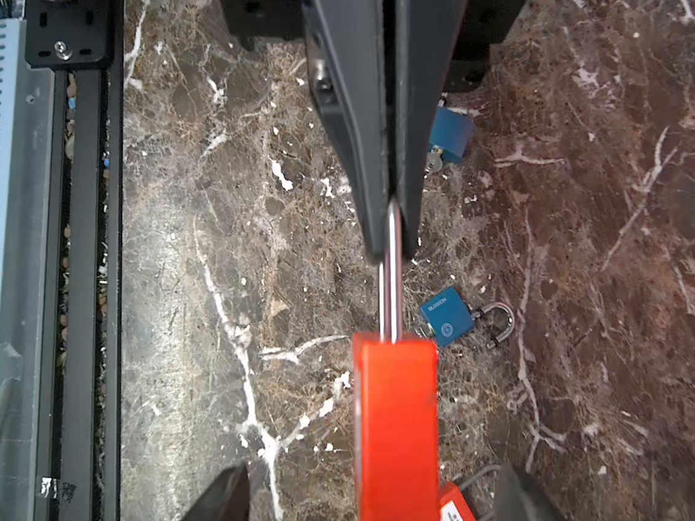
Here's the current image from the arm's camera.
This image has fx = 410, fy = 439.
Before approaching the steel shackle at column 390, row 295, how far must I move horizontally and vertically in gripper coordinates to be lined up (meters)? 0.008 m right and 0.026 m up
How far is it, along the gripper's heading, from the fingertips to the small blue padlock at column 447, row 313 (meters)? about 0.227 m
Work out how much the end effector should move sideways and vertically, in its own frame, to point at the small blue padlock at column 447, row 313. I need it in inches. 2.8 in right and 4.4 in down
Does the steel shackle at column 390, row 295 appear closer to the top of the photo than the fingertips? yes
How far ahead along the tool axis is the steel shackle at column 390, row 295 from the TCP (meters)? about 0.036 m
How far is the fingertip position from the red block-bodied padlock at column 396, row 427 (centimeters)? about 1.6 cm
